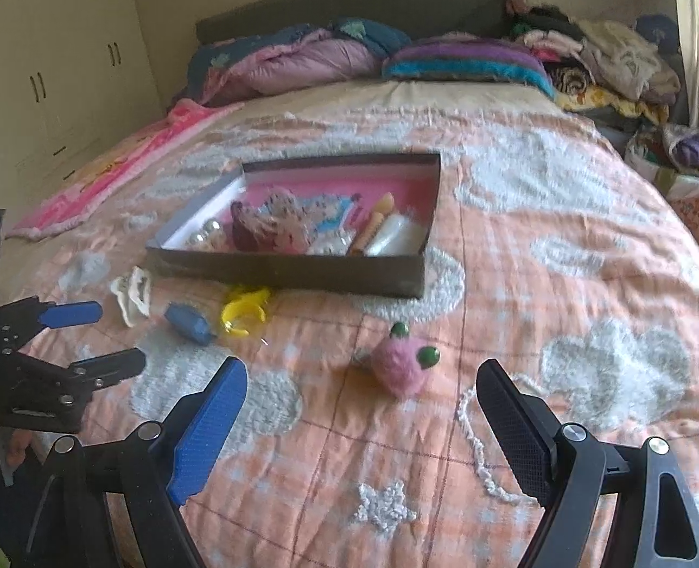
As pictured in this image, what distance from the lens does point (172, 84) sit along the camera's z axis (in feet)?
7.334

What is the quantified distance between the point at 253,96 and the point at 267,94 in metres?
0.075

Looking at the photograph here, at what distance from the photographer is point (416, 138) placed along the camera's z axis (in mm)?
546

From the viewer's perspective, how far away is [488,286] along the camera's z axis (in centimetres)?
25.3

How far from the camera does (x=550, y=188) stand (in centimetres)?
35.9

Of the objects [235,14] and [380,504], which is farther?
[235,14]

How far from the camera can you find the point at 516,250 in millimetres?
280

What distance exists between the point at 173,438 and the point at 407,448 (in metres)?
0.141

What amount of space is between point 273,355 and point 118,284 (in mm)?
200

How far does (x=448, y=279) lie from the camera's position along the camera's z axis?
266 millimetres

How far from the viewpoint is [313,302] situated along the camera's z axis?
274mm

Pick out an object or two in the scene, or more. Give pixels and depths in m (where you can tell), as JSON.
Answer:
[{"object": "pink floor", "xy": [366, 189], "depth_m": 0.407}, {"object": "pink fuzzy clip", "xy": [401, 361], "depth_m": 0.188}, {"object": "bag", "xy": [695, 179]}, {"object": "blue block", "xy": [191, 323], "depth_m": 0.246}]

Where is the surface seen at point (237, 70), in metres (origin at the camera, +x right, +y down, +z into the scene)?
(-0.478, -0.886, 1.128)

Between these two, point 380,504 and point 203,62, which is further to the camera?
point 203,62

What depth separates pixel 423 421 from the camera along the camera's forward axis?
0.611 feet

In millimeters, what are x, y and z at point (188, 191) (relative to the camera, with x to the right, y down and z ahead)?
(-284, -159, 519)
